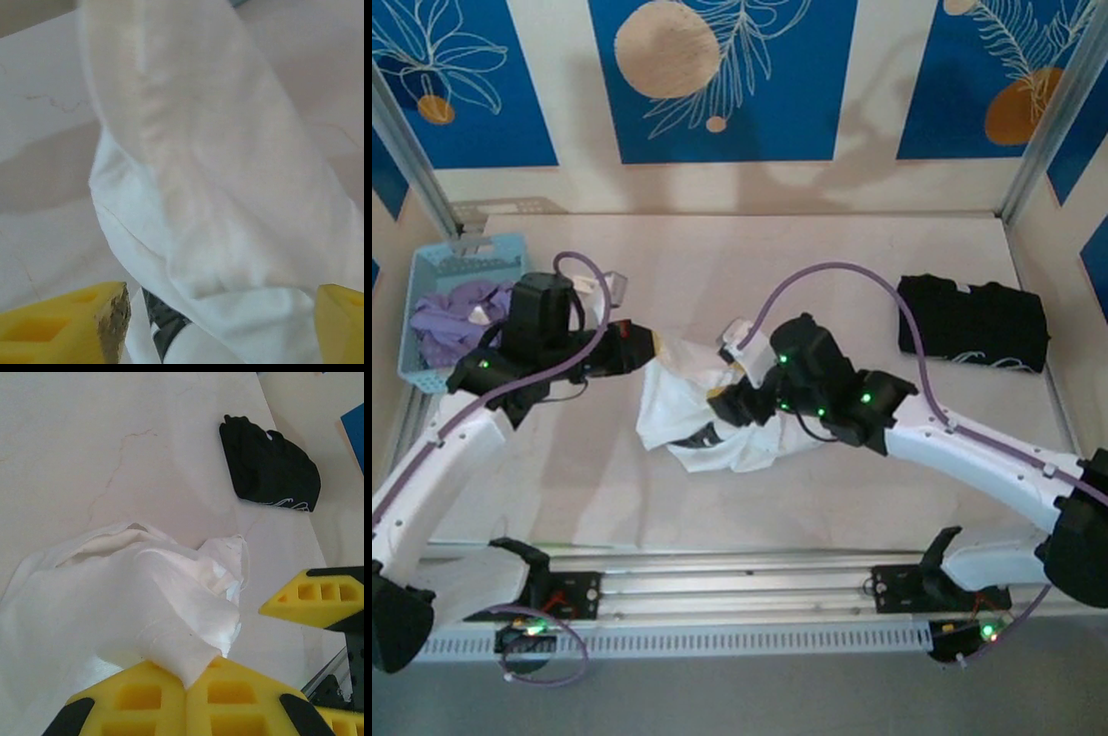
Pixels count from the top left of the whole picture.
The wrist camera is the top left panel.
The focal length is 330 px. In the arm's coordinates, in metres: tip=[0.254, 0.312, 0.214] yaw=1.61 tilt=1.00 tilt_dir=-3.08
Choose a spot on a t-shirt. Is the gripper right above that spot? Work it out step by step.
T-shirt: pixel (219, 199)
Going straight down, the gripper lands at: (225, 319)
Gap right in the image ≈ -0.001 m
Gap up in the image ≈ 0.036 m
Image right, in the arm's axes = (cos(yaw), sin(yaw)) = (cos(1.61), sin(1.61)) = (-0.039, 0.999)
Image up, in the arm's axes = (-sin(yaw), cos(yaw)) = (-0.999, -0.039)
Move = gap right × image right + gap up × image up = -0.001 × (-0.039, 0.999) + 0.036 × (-0.999, -0.039) = (-0.036, -0.002) m
New position = tip + move = (0.254, 0.312) + (-0.036, -0.002) = (0.218, 0.310) m
Length of the move = √((-0.036)² + (-0.002)²) = 0.036 m
Lined up (within 0.02 m)? 0.036 ≥ 0.02, so no
